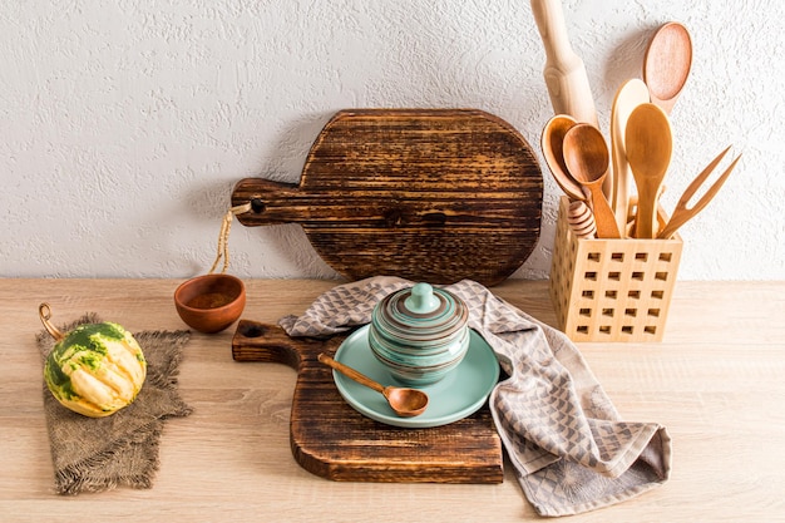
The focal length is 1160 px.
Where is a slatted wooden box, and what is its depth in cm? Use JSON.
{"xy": [612, 285], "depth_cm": 132.8}
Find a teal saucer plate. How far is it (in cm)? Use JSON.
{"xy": [439, 393], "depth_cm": 125.8}
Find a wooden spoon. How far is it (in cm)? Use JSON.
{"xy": [618, 148], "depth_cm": 129.6}
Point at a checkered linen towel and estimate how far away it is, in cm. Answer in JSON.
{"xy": [532, 400], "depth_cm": 125.2}
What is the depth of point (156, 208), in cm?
144.7
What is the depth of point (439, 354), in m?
1.218
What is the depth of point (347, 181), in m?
1.394
